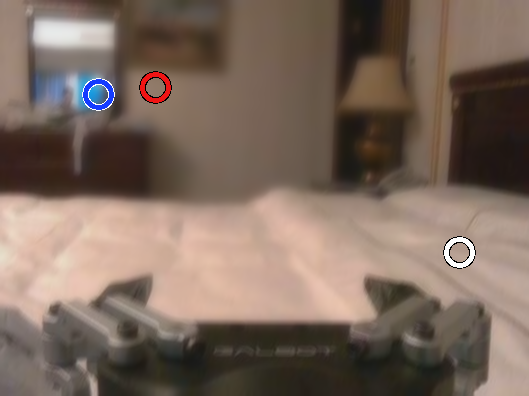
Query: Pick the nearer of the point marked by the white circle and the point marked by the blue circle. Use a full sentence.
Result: Between the point marked by the blue circle and the point marked by the white circle, the nearer to the camera turns out to be the point marked by the white circle.
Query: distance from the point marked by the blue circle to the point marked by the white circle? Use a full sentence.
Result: Measured in 3D, the distance from the point marked by the blue circle to the point marked by the white circle is 326 cm.
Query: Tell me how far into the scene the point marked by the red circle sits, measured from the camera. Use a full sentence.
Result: The camera is separated from the point marked by the red circle by 360 cm.
